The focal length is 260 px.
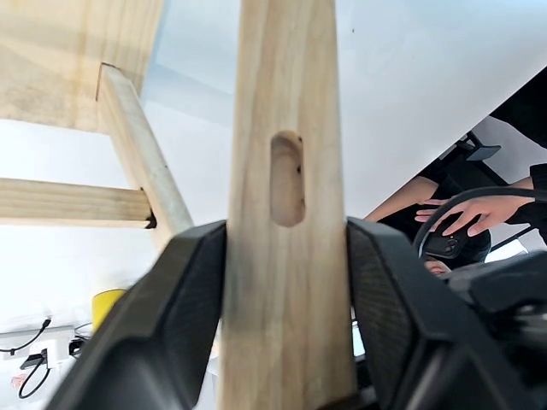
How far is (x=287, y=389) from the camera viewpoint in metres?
0.078

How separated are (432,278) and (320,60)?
8.8 centimetres

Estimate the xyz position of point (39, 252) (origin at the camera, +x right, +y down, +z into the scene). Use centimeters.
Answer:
(-34.8, 5.2, 37.7)

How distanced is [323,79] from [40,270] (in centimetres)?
52.3

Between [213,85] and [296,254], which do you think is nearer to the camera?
[296,254]

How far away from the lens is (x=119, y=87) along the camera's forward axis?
19.4 cm

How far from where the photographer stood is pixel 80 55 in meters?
0.189

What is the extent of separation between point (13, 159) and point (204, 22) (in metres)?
0.226

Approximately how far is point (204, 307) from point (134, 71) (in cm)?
23.0

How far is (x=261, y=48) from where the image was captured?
100mm

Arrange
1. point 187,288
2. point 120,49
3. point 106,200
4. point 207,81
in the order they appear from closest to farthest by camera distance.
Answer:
point 187,288 → point 106,200 → point 120,49 → point 207,81

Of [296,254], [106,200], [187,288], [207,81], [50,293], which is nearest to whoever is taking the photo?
[187,288]

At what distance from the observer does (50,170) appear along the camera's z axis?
27.9 centimetres

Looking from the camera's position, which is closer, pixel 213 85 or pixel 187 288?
pixel 187 288

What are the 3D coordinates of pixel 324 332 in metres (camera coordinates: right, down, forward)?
(0.014, 0.037, 0.082)

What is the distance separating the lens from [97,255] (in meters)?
0.443

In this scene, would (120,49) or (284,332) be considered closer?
(284,332)

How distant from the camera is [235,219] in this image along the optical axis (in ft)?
0.292

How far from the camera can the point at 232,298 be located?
83 mm

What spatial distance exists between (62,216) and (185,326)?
0.453ft

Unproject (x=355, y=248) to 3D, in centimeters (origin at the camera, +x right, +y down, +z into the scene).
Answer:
(2.5, 1.0, 8.3)

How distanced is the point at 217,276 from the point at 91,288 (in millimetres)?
580

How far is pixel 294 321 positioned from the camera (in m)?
0.082
